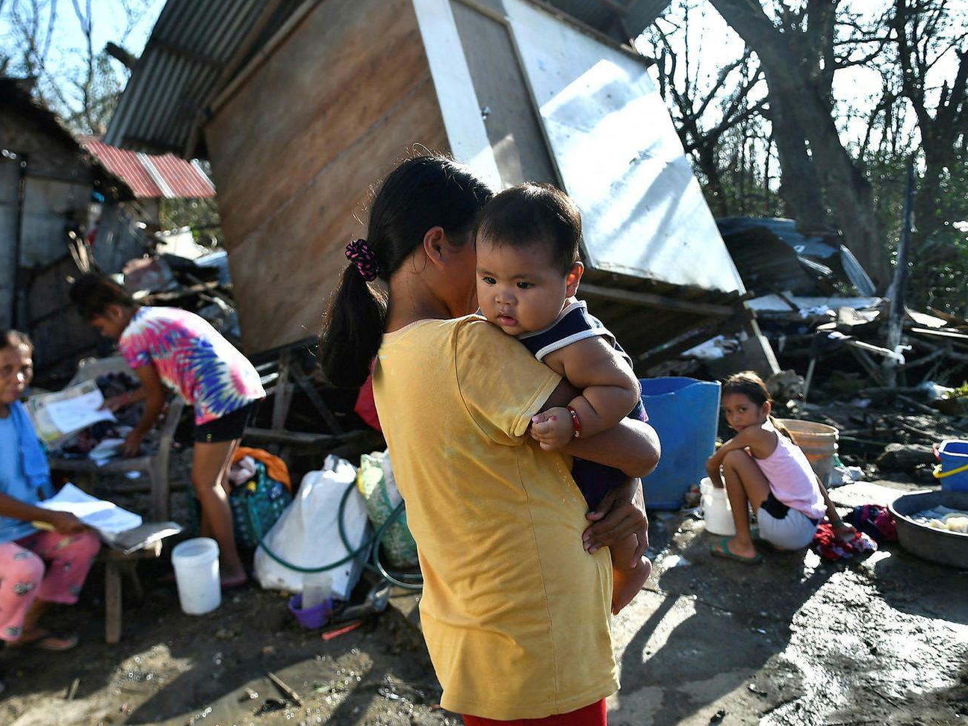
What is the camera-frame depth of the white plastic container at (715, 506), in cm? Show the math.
Opposite edges: (709, 478), (719, 536)
Real span across the view ≈ 36.5 cm
Apparent span = √((719 − 709)² + (536 − 478)²) = 59 px
Focal length ≈ 720 px
Distance from the camera = focal length × real span ÷ apparent span = 720 × 36.5 ÷ 59 = 445.4 cm
